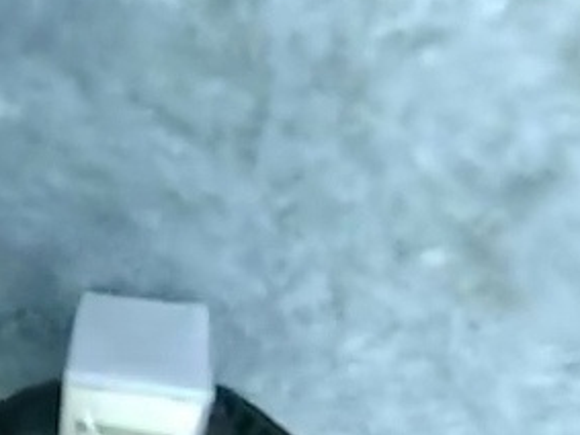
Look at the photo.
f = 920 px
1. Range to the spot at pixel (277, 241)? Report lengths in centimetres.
10.7 centimetres.
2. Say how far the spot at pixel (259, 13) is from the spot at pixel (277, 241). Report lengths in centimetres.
2.7 centimetres.
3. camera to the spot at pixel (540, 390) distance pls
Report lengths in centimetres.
12.1 centimetres.
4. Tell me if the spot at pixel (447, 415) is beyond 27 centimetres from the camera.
No.
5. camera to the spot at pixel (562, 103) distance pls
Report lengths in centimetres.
10.0 centimetres.
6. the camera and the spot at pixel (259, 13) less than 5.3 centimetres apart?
No.
